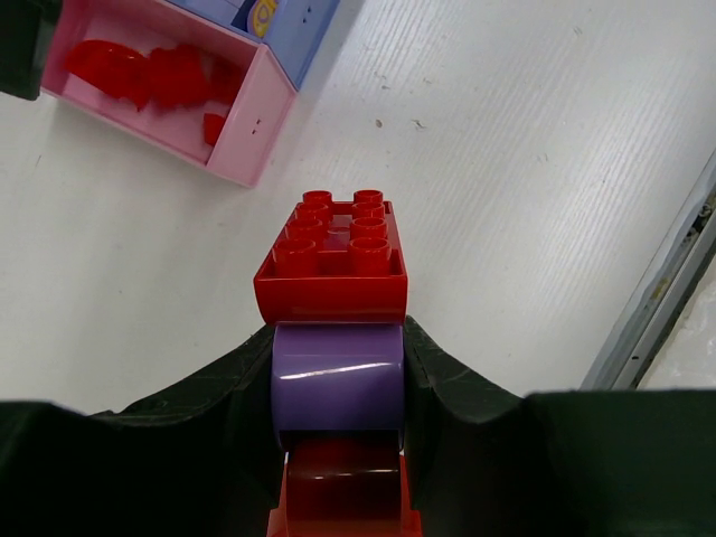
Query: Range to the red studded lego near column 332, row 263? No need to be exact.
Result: Approx. 110 millimeters.
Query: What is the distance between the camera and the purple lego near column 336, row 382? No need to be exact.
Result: Approx. 101 millimeters.
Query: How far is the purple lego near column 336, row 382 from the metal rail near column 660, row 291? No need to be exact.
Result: Approx. 287 millimeters.
